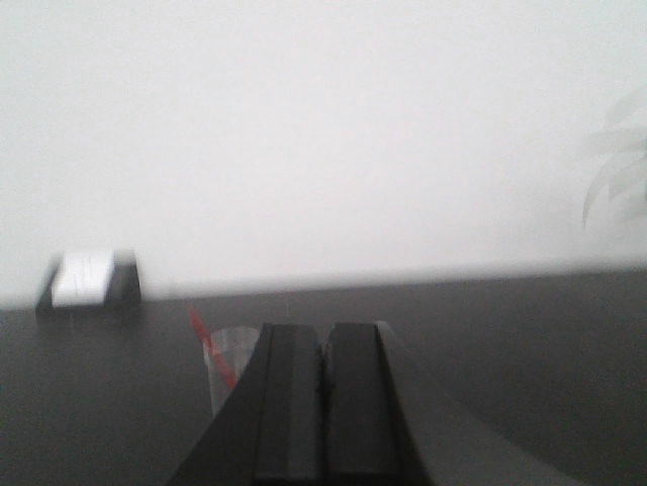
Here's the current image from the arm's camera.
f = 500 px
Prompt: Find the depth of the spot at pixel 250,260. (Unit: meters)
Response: 0.919

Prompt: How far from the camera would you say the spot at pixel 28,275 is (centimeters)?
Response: 91.3

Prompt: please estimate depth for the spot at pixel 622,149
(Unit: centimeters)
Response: 89.0

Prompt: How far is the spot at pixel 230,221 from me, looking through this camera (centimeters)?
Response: 90.1

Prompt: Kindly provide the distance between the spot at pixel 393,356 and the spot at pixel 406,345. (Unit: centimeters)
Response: 57.7

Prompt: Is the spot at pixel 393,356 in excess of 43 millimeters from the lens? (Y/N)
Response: Y.

